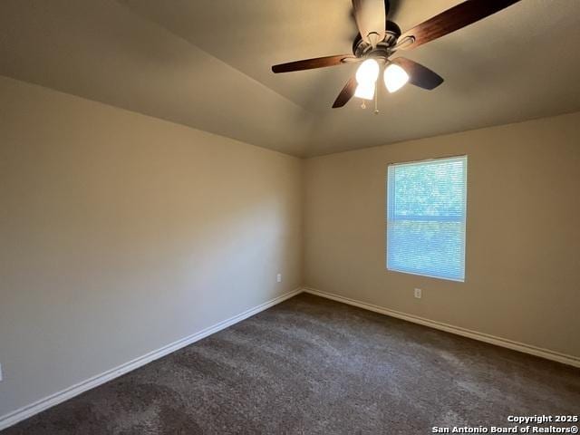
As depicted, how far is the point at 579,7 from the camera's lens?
53.3 inches

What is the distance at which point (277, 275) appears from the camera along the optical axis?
3836mm

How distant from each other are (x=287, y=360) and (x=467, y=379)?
153 cm

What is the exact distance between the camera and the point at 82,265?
2.01m

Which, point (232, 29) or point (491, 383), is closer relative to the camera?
point (232, 29)

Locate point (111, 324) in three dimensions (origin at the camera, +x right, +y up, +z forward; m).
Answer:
(-1.52, -0.92, 2.17)

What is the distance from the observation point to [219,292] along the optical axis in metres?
3.02

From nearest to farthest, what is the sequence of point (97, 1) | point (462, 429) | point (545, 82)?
point (97, 1) < point (462, 429) < point (545, 82)

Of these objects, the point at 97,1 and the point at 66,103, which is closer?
the point at 97,1

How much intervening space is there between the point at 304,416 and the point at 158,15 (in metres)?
2.68

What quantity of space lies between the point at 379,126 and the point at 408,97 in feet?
1.83

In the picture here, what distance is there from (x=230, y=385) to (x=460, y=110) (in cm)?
323

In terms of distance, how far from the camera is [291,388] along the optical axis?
6.66 feet

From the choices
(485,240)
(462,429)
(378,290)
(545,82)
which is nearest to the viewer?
(462,429)

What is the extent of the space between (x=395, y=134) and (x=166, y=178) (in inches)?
103

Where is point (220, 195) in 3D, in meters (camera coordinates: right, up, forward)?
(-0.82, 0.26, 3.01)

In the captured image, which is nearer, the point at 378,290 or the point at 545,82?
the point at 545,82

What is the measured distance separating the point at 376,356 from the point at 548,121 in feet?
9.05

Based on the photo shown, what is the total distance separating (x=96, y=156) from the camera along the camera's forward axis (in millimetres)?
2064

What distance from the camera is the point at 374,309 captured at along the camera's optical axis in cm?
352

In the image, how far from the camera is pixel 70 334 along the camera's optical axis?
1958mm

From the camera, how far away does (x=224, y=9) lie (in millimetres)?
1412

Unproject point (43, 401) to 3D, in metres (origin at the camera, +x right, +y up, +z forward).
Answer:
(-1.76, -1.31, 1.82)
